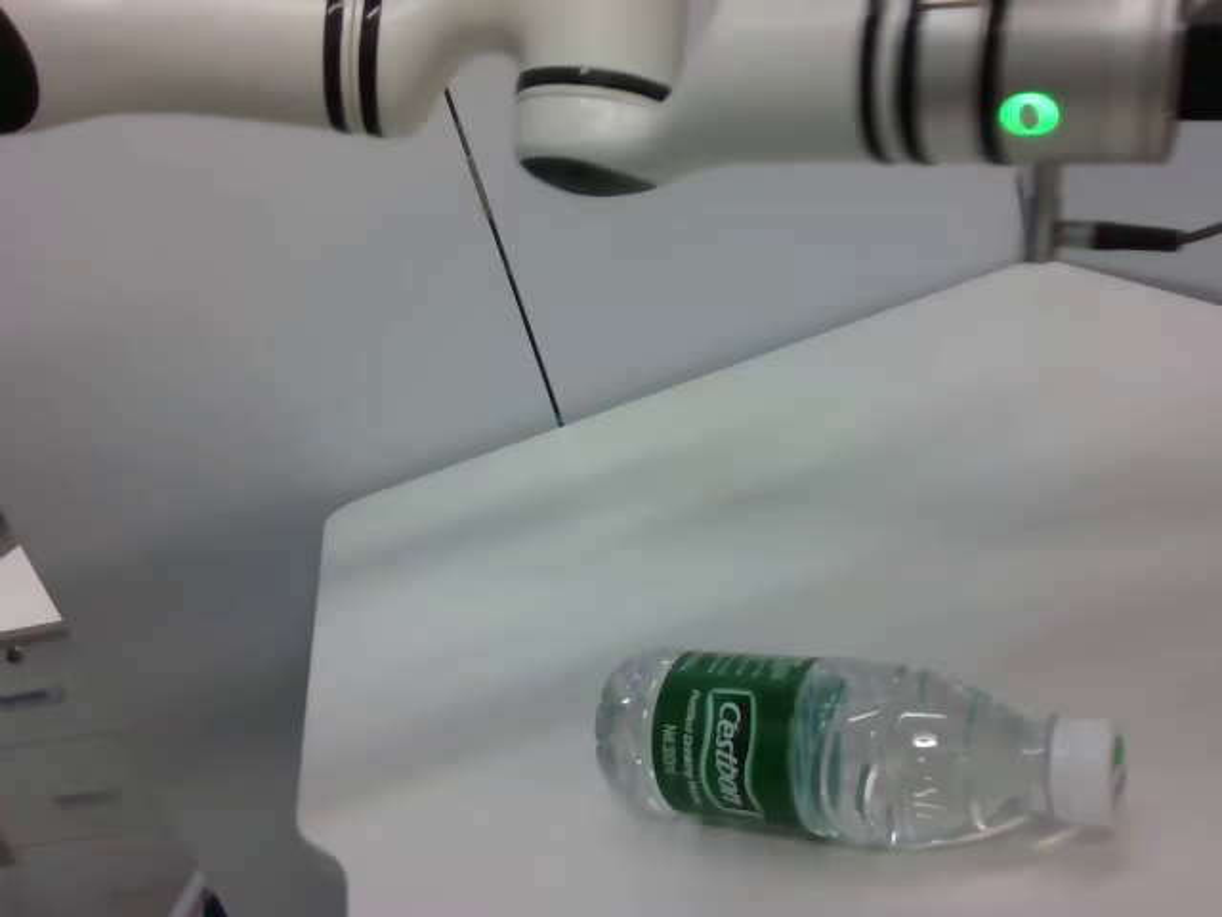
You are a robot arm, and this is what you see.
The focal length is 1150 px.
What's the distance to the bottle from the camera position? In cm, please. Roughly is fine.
38 cm.
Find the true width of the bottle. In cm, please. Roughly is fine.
6 cm.
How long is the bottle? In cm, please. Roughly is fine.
18 cm.
